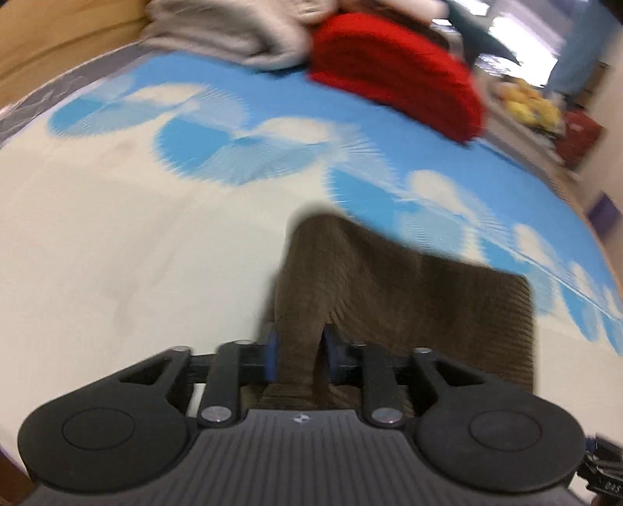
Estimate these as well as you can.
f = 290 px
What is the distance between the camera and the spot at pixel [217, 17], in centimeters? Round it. 59 centimeters
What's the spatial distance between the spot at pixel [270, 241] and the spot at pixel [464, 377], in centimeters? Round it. 28 centimeters
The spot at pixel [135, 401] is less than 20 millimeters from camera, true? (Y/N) N
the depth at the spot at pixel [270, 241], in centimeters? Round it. 33 centimeters
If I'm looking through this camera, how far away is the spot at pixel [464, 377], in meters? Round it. 0.08 meters
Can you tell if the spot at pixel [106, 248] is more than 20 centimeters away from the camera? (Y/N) Y
